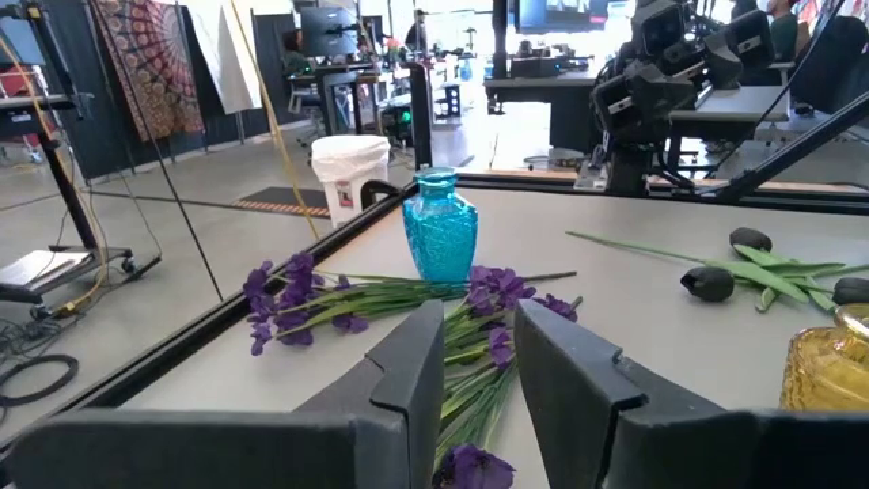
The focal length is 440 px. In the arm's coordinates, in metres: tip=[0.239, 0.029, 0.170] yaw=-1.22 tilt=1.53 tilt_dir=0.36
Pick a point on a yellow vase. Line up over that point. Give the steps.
Yellow vase: at (824, 386)
Spot straight below the gripper: below the image
Error right in the image ≈ 0.193 m
Error up in the image ≈ 0.098 m
Image right, in the arm's axes = (cos(yaw), sin(yaw)) = (cos(-1.22), sin(-1.22)) = (0.344, -0.939)
Image up, in the arm's axes = (-sin(yaw), cos(yaw)) = (0.939, 0.344)
Move = error right × image right + error up × image up = 0.193 × (0.344, -0.939) + 0.098 × (0.939, 0.344) = (0.158, -0.148) m
Target = tip + move = (0.239, 0.029) + (0.158, -0.148) = (0.397, -0.119) m
Distance to move = √(0.158² + (-0.148)²) = 0.216 m
Lined up to begin with (within 0.02 m)? 0.216 ≥ 0.02, so no
